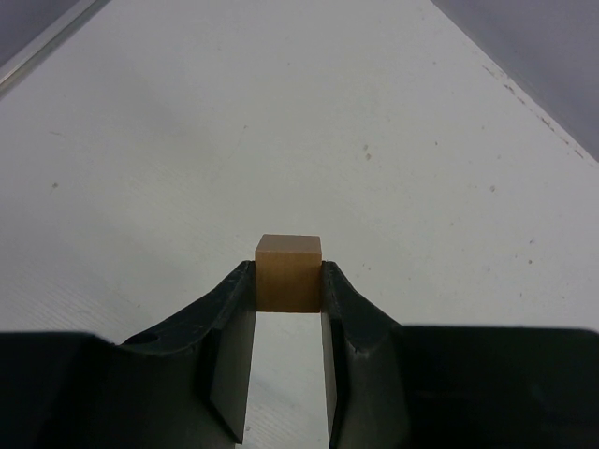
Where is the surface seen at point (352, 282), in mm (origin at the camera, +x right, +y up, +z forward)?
(51, -59, 396)

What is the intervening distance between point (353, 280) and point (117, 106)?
0.968 ft

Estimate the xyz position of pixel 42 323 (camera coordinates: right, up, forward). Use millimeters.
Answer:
(-224, -82, 307)

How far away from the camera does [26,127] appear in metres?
0.322

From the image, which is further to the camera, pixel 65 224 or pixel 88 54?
pixel 88 54

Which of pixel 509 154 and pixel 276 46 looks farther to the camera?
pixel 509 154

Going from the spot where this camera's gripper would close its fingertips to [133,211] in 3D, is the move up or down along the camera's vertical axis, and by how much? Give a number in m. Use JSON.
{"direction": "up", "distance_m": 0.039}

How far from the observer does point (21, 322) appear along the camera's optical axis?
0.994 ft

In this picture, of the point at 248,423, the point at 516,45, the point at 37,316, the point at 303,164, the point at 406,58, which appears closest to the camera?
the point at 37,316

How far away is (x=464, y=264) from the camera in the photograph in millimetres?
443

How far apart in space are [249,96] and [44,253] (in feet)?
0.807

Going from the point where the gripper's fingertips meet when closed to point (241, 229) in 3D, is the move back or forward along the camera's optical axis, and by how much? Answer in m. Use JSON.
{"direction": "forward", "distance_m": 0.220}

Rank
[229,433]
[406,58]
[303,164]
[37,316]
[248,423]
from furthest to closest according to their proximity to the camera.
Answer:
1. [406,58]
2. [303,164]
3. [248,423]
4. [37,316]
5. [229,433]

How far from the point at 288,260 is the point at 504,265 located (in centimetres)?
41.6

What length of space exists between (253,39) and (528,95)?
0.395 metres

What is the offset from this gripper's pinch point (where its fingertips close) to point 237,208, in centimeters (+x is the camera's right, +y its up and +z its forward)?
(-6.1, 4.4, 22.2)

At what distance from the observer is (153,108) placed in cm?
35.9

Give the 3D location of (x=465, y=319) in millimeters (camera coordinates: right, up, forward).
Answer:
(191, -110, 432)

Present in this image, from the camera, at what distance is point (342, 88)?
16.81 inches

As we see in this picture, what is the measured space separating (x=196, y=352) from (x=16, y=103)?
0.378 metres

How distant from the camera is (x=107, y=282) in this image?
326 millimetres

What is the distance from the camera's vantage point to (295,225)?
38.6 centimetres

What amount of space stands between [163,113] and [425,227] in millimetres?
314

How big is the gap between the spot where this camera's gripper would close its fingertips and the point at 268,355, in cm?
23.6

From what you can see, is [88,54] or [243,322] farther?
[88,54]

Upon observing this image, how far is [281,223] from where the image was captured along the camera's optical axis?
382 mm

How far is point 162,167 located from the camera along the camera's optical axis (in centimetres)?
35.3
